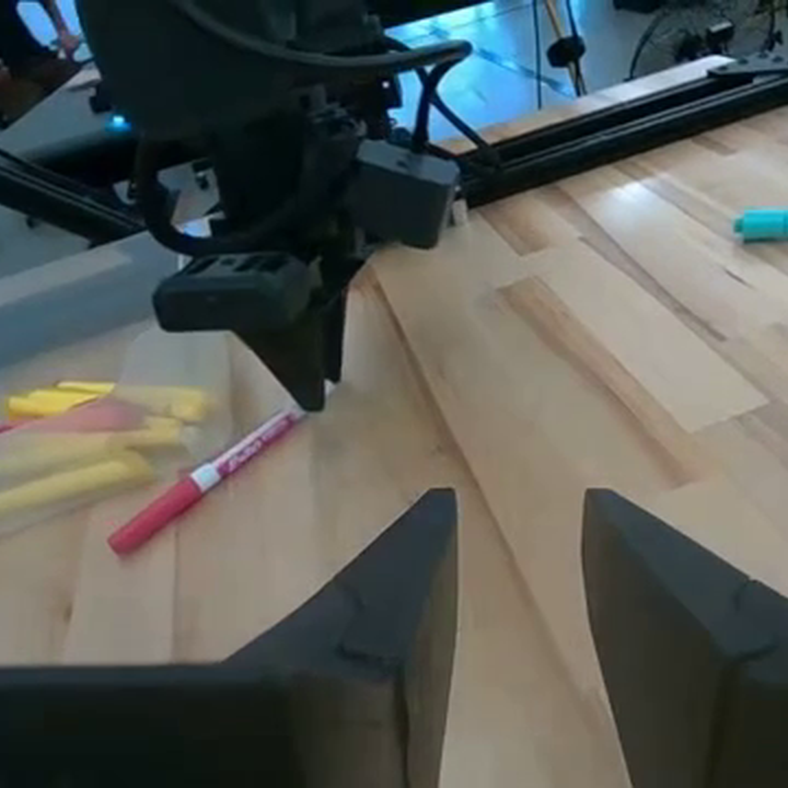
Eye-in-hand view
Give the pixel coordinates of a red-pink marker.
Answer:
(209, 482)
